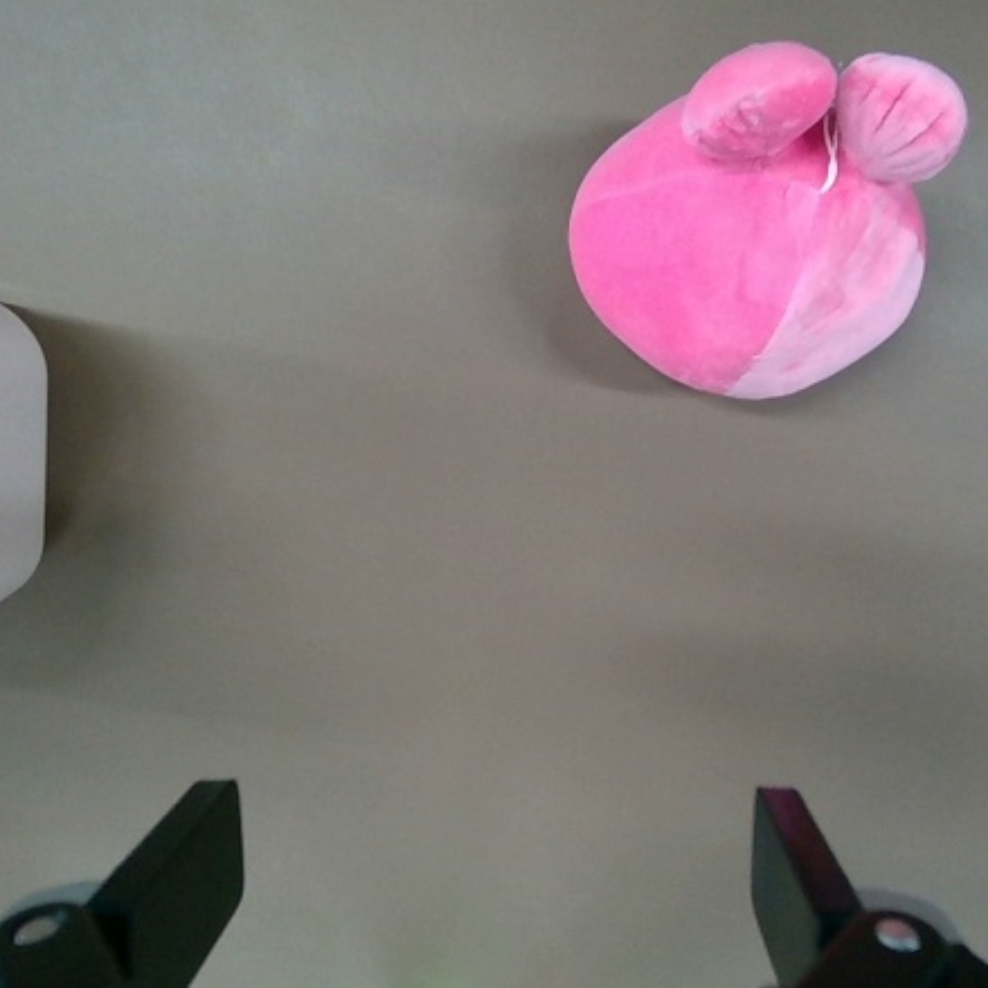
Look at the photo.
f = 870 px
Is the left half of the image free of the plush?
(A) yes
(B) no
(A) yes
From the camera's view, to sweep the plush away from the gripper, do you sweep to the left?
(A) no
(B) yes
(A) no
